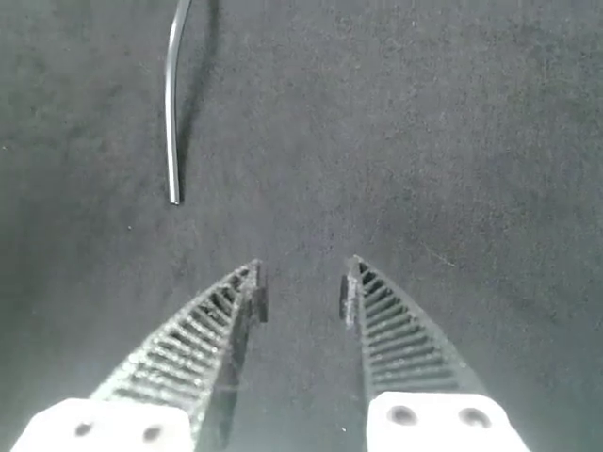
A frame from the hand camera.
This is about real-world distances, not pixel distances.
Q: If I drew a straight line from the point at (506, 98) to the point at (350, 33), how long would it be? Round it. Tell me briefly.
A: About 8 centimetres apart.
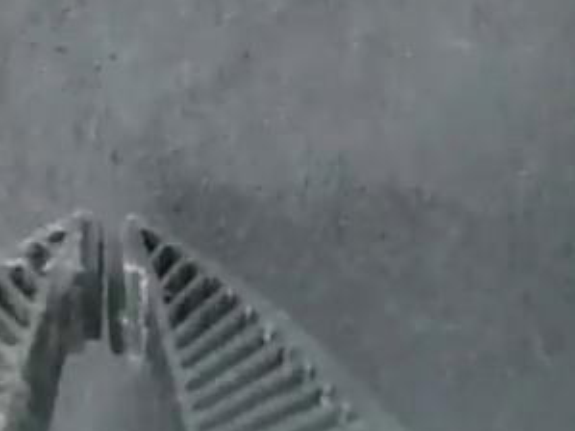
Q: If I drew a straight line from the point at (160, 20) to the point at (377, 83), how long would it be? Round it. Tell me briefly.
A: About 4 centimetres apart.
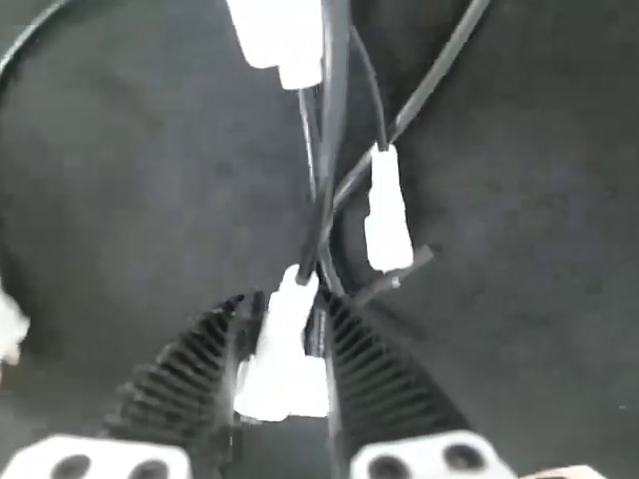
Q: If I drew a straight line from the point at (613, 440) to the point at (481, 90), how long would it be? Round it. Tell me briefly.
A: About 20 centimetres apart.
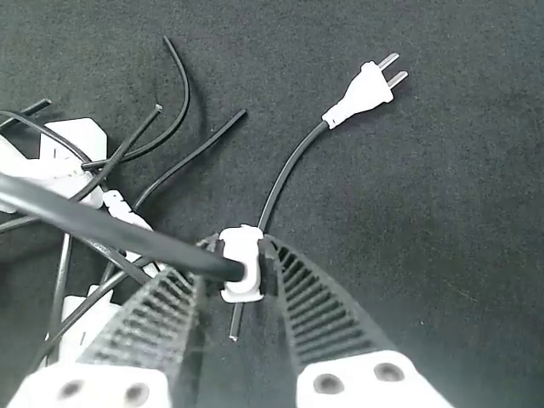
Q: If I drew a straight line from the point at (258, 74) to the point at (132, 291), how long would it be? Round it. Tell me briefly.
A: About 15 centimetres apart.
